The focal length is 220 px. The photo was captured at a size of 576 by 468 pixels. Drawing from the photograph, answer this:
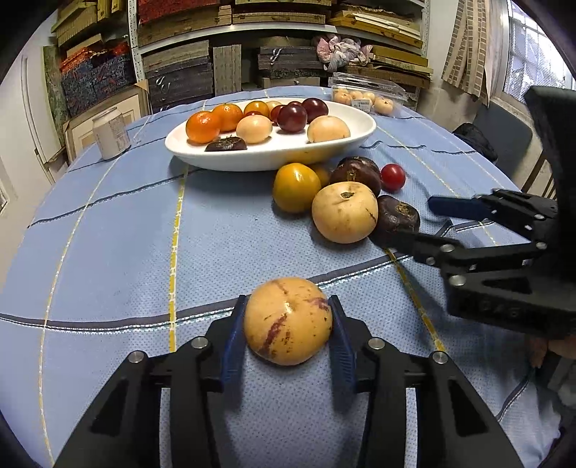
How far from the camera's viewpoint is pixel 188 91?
0.956m

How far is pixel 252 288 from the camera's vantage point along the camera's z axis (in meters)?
0.136

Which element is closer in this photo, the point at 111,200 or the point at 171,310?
the point at 171,310

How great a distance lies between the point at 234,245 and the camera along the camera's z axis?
158mm

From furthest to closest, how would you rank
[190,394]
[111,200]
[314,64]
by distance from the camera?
1. [314,64]
2. [111,200]
3. [190,394]

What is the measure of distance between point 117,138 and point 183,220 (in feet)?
0.942

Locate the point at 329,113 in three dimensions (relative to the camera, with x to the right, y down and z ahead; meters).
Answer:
(0.063, -0.205, 0.296)

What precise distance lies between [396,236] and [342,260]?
0.139 ft

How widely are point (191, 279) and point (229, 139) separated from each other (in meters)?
0.130

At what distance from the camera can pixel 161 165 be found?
24.2 centimetres

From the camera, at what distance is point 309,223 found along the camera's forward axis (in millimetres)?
172

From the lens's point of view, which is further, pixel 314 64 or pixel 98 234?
pixel 314 64

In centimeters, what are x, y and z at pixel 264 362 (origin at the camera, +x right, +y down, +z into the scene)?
(-1.3, 6.3, 10.7)

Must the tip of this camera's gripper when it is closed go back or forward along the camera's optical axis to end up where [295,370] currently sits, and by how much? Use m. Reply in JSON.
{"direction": "back", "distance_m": 0.026}

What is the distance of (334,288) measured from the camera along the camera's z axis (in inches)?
5.37

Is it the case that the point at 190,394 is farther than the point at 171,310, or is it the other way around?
the point at 171,310

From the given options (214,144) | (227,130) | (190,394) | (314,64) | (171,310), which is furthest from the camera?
(314,64)

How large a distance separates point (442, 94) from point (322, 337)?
5.959 ft

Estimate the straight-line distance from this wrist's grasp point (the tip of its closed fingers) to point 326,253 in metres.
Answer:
0.045

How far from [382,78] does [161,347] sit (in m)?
1.590

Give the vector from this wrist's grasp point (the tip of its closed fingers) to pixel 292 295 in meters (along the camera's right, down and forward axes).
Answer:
(0.002, -0.012, -0.033)

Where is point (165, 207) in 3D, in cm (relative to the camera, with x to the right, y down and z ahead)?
(-11.9, -3.6, 18.7)

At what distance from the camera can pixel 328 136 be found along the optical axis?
0.203 metres

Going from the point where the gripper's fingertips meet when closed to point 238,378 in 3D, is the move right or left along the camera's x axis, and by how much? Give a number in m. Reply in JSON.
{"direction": "left", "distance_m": 0.027}

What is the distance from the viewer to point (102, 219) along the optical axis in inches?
7.10

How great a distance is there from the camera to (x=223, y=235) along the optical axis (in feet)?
0.538

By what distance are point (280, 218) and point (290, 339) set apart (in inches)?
4.23
